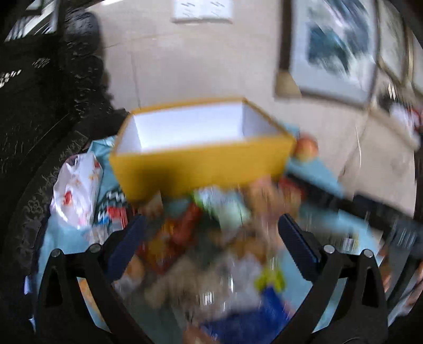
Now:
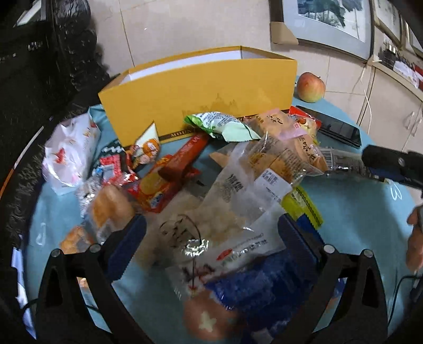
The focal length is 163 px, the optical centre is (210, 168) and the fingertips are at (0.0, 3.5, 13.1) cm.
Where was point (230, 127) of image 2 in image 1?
[226, 214]
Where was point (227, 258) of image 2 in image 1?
[215, 311]
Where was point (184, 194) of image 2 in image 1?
[185, 259]
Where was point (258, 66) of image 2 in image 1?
[257, 147]
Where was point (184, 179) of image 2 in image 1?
[186, 246]
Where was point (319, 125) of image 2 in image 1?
[304, 198]
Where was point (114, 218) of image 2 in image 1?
[130, 276]
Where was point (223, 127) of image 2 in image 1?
[220, 213]
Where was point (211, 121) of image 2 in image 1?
[210, 204]
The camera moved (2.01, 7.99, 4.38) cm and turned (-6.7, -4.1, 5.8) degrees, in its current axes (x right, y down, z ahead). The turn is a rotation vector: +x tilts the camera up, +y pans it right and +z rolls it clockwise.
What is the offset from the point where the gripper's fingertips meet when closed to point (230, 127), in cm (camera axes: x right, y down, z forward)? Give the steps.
Same point in image 1: (226, 214)
Lens distortion: small
Without the rotation = (226, 214) rotated by (6.7, 4.1, -5.8) degrees = (241, 192)
Disparity in y = 192 - 127 = 65 px
Pixels from centre = 192 - 168 = 24 px
Depth = (focal length * move down - pixels from centre * move ahead) / disparity = (163 * 7.99 - 24 * 4.38) / 65 = (1302.37 - 105.12) / 65 = 1197.25 / 65 = 18.4 cm
Right of the camera = (x - centre x) * depth / focal length = (230 - 210) * 18.4 / 163 = 2.3 cm
Down from the camera = (y - centre y) * depth / focal length = (127 - 168) * 18.4 / 163 = -4.6 cm
Offset = (right, down, depth) - fingertips = (2.3, -4.6, 18.4) - (0.0, 3.5, 13.1) = (2.3, -8.1, 5.3) cm
Between the fingers? no
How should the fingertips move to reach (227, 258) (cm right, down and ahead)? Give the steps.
Same point in image 1: (215, 311)
Lens distortion: too large to triangulate
Depth ~ 11.1 cm
Right of the camera ~ 1.3 cm
Down from the camera ~ 6.9 cm
Offset = (right, down, depth) - fingertips = (1.3, 6.9, 11.1) - (0.0, 3.5, 13.1) = (1.3, 3.4, -2.0) cm
Between the fingers? no
